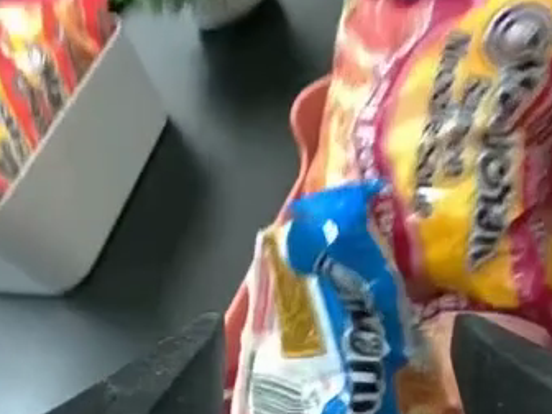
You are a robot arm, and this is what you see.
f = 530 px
The horizontal direction the packet @ (337, 411) must move in the image to reach the white bin @ (27, 252) is left.
Judged by distance to the camera, the packet @ (337, 411) versus the white bin @ (27, 252) is closer.
Sliding the packet @ (337, 411) over to the white bin @ (27, 252) would move it in the image in this vertical direction: up.
